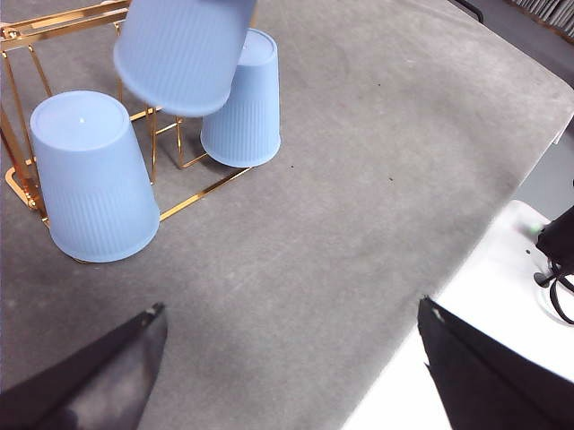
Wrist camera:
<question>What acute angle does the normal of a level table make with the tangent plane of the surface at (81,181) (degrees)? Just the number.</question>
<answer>9</answer>
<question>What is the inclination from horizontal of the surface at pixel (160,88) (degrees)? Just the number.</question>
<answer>78</answer>
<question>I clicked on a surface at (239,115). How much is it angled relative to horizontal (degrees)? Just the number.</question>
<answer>80</answer>
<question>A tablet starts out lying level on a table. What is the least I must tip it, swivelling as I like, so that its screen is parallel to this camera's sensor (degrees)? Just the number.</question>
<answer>37</answer>
